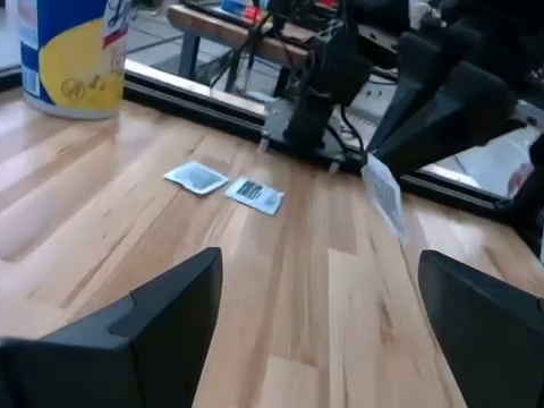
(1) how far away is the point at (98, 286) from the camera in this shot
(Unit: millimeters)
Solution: roughly 259 mm
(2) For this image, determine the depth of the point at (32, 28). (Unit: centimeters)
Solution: roughly 39 cm
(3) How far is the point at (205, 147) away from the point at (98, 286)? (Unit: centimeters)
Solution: roughly 27 cm
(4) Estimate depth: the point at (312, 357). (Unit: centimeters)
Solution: roughly 26 cm
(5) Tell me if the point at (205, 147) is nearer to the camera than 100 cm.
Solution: yes
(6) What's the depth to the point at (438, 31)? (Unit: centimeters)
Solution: roughly 21 cm
